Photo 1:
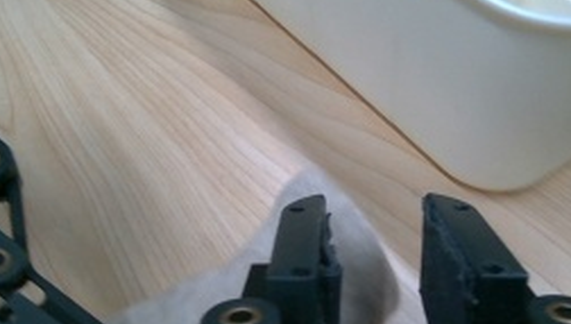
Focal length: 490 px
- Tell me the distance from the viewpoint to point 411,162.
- 192 mm
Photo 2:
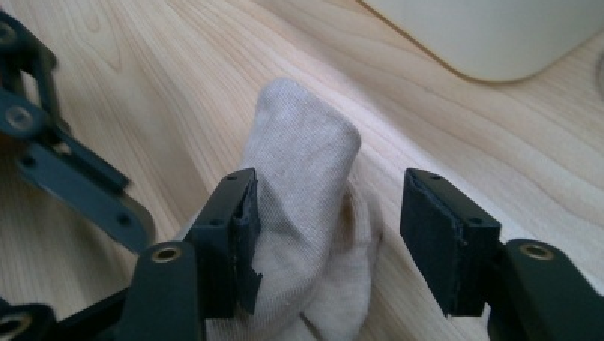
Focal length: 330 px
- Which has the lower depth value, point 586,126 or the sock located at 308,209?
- the sock located at 308,209
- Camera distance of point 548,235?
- 110 mm
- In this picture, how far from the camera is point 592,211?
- 111 mm
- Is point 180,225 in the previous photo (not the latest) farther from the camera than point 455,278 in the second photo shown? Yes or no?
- yes
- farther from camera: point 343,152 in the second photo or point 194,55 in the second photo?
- point 194,55 in the second photo
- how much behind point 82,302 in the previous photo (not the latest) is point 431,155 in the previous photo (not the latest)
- 25 mm
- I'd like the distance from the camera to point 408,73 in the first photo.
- 174 mm
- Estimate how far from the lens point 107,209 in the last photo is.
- 100 mm
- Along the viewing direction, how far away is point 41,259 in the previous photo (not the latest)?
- 175 mm
